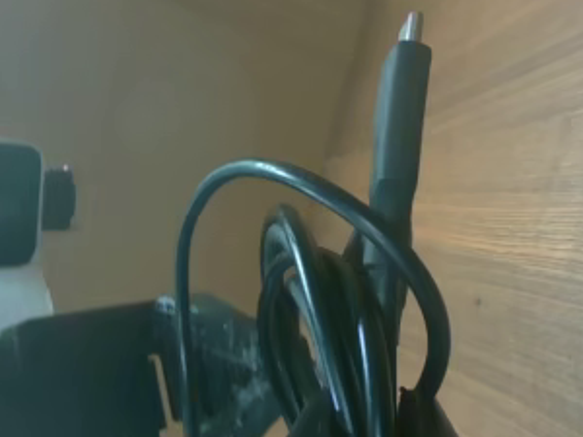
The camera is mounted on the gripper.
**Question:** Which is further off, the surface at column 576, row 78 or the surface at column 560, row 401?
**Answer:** the surface at column 576, row 78

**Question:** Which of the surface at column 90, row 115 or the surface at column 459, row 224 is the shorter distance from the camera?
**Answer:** the surface at column 459, row 224

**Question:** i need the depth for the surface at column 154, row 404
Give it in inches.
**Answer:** approximately 9in

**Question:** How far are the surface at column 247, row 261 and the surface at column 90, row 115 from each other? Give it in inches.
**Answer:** approximately 12in

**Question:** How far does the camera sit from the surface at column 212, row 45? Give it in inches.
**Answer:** approximately 37in

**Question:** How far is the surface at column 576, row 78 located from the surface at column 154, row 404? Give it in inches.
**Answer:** approximately 13in

